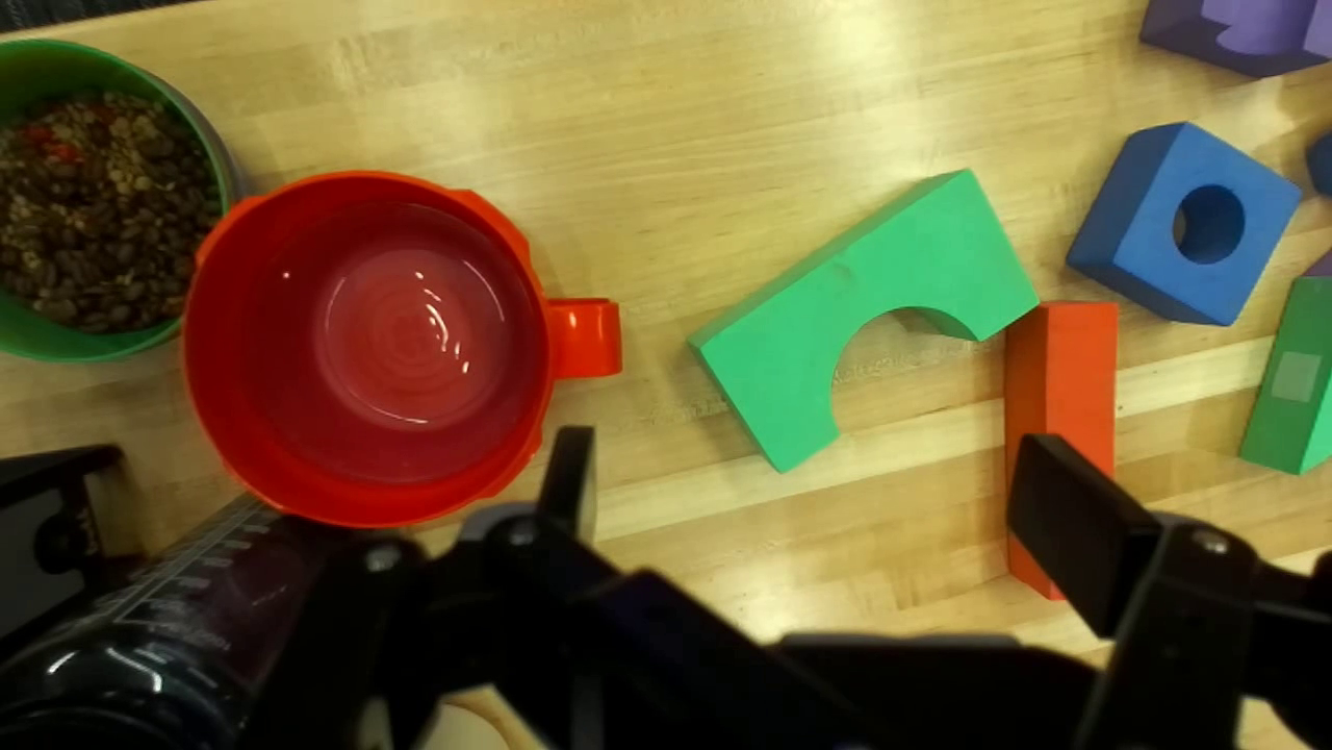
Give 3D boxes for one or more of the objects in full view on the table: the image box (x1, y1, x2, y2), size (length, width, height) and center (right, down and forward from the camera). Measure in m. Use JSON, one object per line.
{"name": "blue block with hole", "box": [1068, 123, 1301, 326], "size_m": [0.081, 0.081, 0.038], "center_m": [0.254, -0.073, 0.386]}

